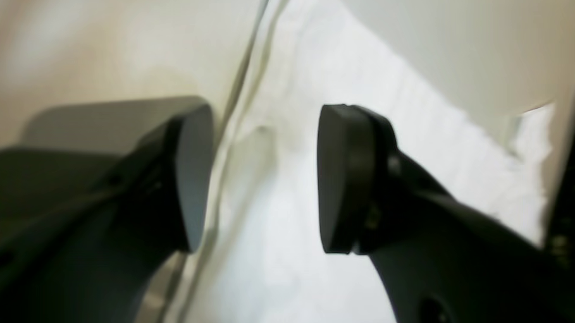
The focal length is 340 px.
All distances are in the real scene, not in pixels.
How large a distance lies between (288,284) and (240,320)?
34 millimetres

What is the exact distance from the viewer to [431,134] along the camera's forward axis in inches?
11.49

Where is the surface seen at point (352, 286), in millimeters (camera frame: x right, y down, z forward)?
(46, 89, 249)

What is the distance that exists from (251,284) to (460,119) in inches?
9.95

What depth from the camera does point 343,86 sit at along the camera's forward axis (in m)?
0.205

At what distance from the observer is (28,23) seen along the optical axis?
0.330ft

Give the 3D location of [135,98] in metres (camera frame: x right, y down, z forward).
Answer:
(-0.057, -0.024, 0.126)

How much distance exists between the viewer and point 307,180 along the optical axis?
7.76 inches

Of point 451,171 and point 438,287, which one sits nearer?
point 438,287

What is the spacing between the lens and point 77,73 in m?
0.112

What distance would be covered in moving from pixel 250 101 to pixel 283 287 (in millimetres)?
110

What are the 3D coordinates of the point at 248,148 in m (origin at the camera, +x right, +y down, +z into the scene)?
(-0.019, -0.006, 0.165)

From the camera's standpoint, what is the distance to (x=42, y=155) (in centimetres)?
11.0

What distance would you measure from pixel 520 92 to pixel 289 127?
0.383 m

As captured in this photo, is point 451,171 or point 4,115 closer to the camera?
point 4,115

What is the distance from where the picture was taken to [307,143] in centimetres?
19.3

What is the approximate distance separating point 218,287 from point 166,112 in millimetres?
89

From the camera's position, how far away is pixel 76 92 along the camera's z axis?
0.113 meters

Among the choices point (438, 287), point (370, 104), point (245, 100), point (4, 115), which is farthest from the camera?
point (370, 104)

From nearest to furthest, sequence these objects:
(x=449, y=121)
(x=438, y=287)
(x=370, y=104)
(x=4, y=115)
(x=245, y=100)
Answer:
(x=438, y=287) < (x=4, y=115) < (x=245, y=100) < (x=370, y=104) < (x=449, y=121)

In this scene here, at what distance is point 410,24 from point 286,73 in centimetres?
12.3

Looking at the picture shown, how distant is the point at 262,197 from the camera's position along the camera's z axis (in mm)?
177

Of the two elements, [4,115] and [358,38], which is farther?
[358,38]
